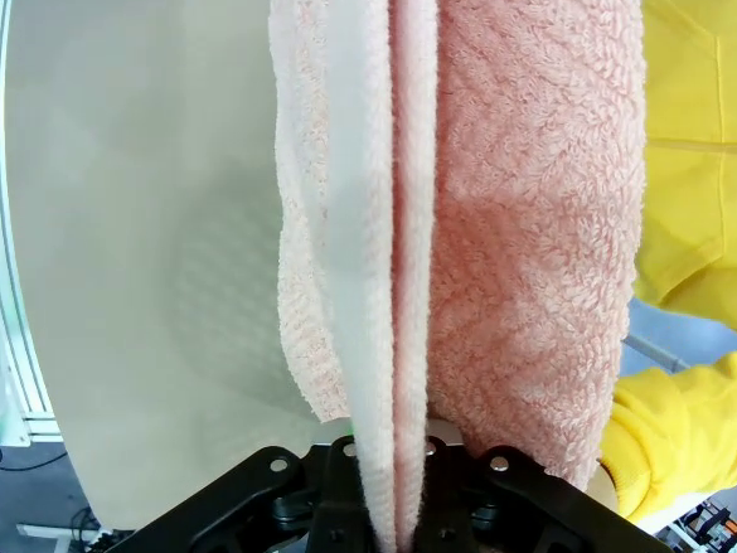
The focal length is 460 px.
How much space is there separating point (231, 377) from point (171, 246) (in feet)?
0.549

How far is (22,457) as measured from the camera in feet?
4.331

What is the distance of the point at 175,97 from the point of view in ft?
1.341

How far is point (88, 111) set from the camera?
1.262 ft

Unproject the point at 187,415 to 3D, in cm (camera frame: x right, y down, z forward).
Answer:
(-22.0, 16.8, 50.6)

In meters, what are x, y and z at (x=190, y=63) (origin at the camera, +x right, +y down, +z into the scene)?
(-0.180, -0.216, 0.403)

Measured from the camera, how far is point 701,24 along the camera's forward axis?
277mm

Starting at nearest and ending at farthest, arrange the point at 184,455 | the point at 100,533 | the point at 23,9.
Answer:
the point at 23,9
the point at 184,455
the point at 100,533

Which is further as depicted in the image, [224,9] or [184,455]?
[184,455]

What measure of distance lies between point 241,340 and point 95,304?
0.569 ft

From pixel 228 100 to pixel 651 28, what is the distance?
0.428 meters

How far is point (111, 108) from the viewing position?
392 mm

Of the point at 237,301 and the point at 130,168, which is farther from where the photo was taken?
the point at 237,301

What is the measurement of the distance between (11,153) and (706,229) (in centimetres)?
68.6

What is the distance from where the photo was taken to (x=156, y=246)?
1.460ft

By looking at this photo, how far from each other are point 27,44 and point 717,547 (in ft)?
13.029

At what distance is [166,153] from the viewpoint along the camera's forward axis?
42.2cm

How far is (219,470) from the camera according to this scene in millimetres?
538

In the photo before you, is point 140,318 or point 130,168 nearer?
point 130,168

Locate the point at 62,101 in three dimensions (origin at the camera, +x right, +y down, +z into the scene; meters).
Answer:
(-0.317, -0.181, 0.372)

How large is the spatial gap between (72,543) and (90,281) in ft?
5.856

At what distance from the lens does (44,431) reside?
1.931ft

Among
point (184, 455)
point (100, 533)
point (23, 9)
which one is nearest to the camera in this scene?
point (23, 9)
